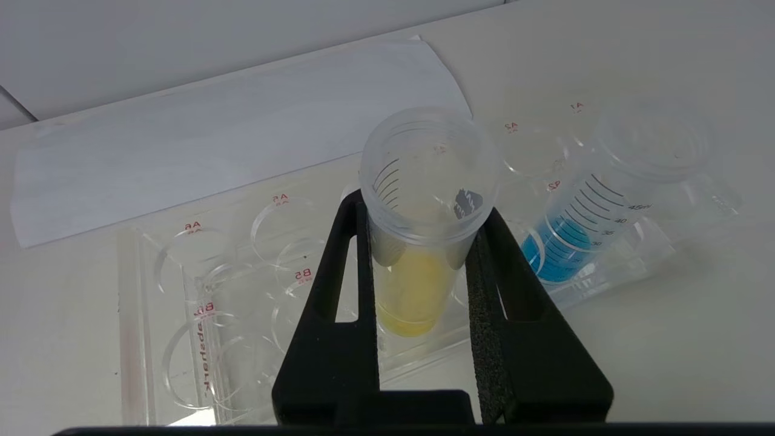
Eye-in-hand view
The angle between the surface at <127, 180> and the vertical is 88 degrees.
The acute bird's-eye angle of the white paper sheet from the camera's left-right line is 21 degrees.
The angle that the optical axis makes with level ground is 60 degrees.
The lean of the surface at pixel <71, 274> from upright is 90 degrees.
